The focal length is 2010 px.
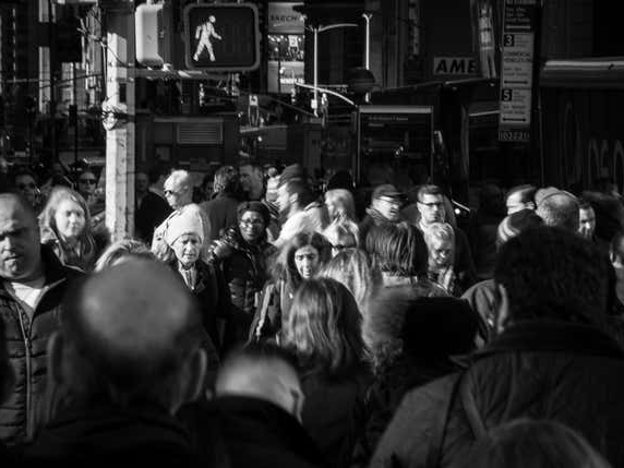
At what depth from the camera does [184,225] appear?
12.9 m

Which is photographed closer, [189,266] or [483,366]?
[483,366]

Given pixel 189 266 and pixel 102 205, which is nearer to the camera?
pixel 189 266

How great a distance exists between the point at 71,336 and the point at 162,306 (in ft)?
0.67

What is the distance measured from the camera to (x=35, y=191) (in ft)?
76.7

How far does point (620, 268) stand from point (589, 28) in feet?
113

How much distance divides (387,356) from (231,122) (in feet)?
173

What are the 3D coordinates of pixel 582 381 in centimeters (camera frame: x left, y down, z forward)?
(-70, 38, 519)

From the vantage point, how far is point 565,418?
514 centimetres

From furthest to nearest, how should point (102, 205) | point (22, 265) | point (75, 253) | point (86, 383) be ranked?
1. point (102, 205)
2. point (75, 253)
3. point (22, 265)
4. point (86, 383)

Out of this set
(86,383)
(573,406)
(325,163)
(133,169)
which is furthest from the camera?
(325,163)

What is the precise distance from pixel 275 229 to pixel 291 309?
9265mm

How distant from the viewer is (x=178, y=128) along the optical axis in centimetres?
5640

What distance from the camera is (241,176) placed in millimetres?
22187

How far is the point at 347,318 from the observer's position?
837cm

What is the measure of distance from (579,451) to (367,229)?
12404 mm

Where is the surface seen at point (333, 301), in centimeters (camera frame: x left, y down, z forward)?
(-9, 28, 834)

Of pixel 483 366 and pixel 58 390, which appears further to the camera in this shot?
pixel 483 366

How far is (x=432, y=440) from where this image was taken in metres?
5.36

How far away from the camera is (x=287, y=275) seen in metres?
12.8

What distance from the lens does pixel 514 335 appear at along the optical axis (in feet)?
17.6

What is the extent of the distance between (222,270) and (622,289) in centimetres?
353

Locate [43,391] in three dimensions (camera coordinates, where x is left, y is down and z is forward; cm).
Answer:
(111, 65, 831)
